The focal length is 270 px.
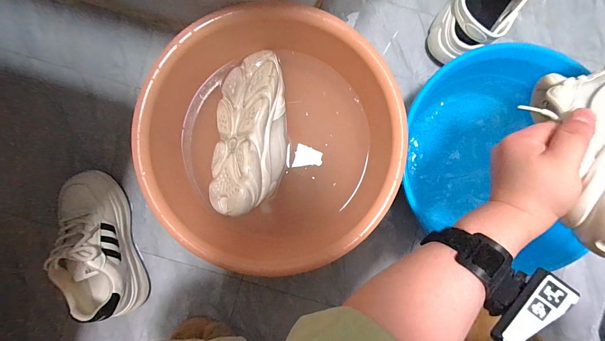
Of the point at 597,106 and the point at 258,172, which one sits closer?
the point at 597,106

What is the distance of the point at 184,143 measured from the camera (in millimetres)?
473

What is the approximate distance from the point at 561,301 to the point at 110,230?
0.590 meters

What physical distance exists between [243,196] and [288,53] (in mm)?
257

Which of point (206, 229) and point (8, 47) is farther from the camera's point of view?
point (8, 47)

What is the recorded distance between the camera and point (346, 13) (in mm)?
546

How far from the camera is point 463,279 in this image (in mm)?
223

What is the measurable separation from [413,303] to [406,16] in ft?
1.783

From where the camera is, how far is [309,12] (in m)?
0.390

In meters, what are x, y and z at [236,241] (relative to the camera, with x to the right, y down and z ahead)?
(-0.102, 0.109, 0.421)

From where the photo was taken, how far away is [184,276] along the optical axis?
0.529 m

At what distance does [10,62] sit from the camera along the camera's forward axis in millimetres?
563

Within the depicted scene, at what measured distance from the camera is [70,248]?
417 millimetres

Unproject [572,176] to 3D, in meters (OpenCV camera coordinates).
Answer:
(0.220, 0.005, 0.223)

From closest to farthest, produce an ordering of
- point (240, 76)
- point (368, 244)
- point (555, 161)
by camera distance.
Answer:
point (555, 161) → point (240, 76) → point (368, 244)

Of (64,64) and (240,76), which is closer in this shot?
(240,76)

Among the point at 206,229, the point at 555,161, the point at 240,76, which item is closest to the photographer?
the point at 555,161

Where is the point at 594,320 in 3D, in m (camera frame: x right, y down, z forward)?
(0.579, 0.297, 0.542)

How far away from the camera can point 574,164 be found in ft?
0.729

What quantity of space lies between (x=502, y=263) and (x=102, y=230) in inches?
21.62

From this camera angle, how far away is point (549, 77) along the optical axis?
289mm

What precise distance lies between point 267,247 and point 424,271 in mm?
252

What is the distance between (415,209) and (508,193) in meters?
0.166
